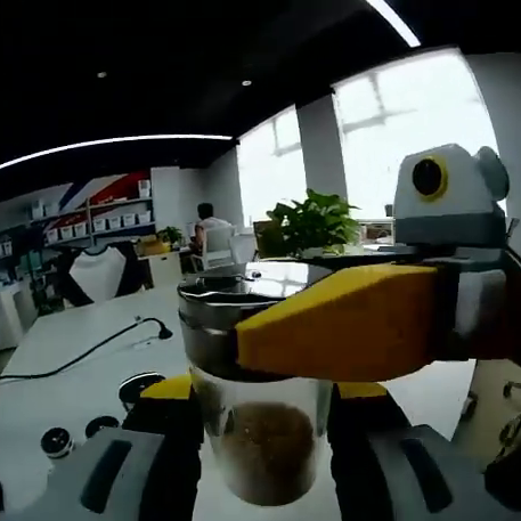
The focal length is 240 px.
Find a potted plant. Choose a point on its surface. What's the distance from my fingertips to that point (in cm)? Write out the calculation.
Where the fingertips would meet: pixel (261, 364), depth ~ 12.4 cm
Potted plant: pixel (310, 228), depth ~ 91.4 cm
Forward = object depth - fingertip depth = 91.4 - 12.4 = 79.0 cm
Right of the fingertips ~ 17.5 cm
Down from the fingertips ~ -22.0 cm
Distance = sqrt(forward**2 + right**2 + down**2) = sqrt(79.0**2 + 17.5**2 + (-22.0)**2) = 83.9 cm
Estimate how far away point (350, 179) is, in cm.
251.3
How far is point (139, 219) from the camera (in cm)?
443.9
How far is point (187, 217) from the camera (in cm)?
507.7
